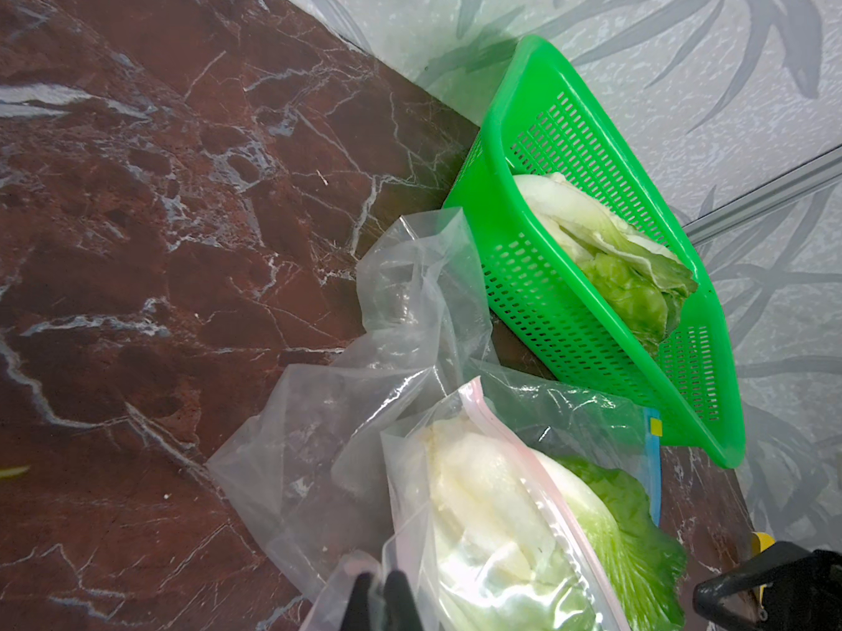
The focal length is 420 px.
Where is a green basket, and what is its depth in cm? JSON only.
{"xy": [548, 129], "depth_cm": 44.9}
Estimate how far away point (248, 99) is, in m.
0.28
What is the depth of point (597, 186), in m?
0.47
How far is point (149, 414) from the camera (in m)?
0.19
